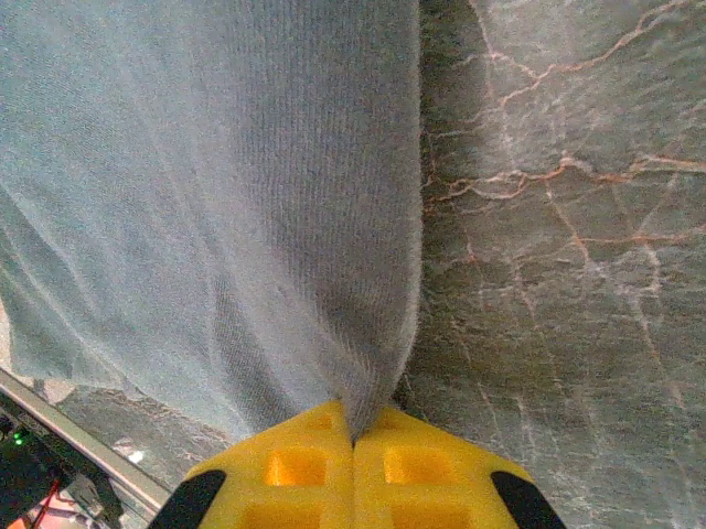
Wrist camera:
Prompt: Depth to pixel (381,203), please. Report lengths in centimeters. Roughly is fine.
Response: 7 centimeters

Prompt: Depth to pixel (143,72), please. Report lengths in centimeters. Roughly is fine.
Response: 9 centimeters

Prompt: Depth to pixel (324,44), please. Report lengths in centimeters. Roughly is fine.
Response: 6 centimeters

